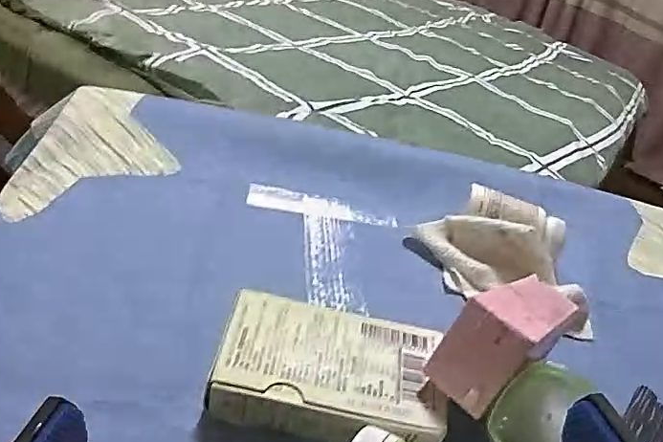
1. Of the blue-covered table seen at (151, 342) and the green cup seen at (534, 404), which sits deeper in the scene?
The blue-covered table is deeper.
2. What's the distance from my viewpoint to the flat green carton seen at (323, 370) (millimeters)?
The depth is 290 millimeters.
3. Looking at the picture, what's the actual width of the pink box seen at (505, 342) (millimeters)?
Best guess: 42 millimeters.
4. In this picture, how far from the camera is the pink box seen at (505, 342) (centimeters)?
Somewhere near 26.8 centimeters.
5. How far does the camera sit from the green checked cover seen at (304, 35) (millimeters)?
It's roughly 1466 millimeters from the lens.
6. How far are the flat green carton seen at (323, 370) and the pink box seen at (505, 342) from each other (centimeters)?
It comes to 9.1 centimeters.
